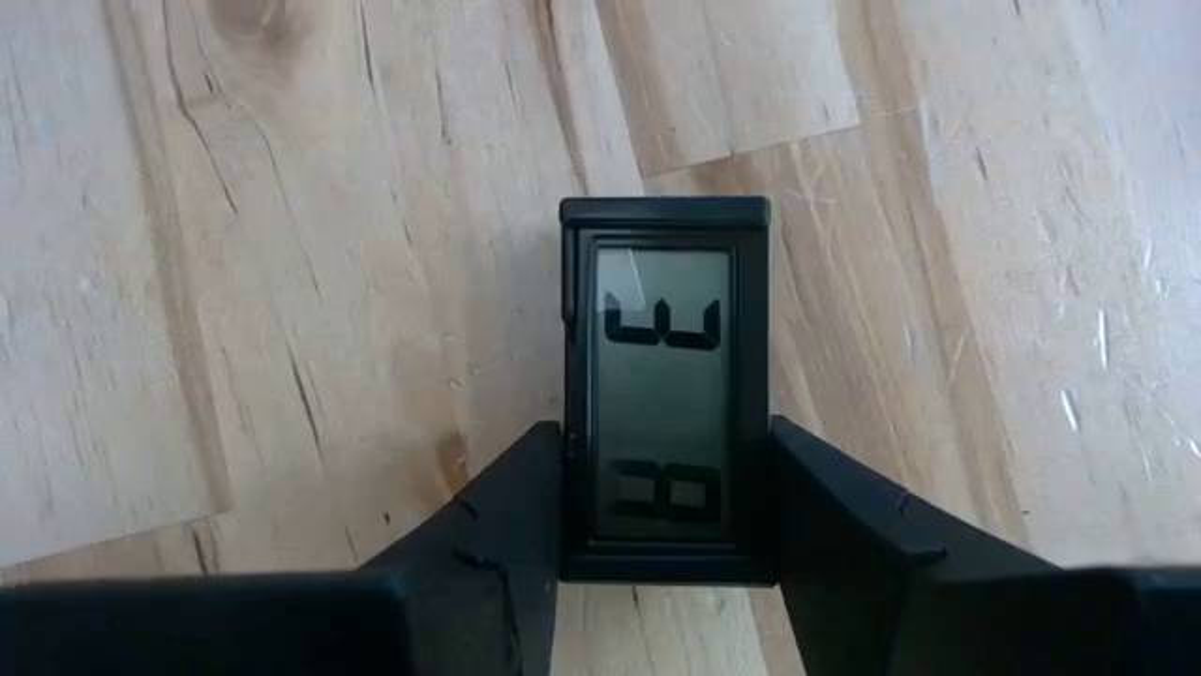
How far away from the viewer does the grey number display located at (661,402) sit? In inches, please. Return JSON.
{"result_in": 3.7}
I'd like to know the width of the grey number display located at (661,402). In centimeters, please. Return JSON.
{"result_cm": 3.1}
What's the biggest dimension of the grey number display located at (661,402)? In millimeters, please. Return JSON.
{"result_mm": 58}
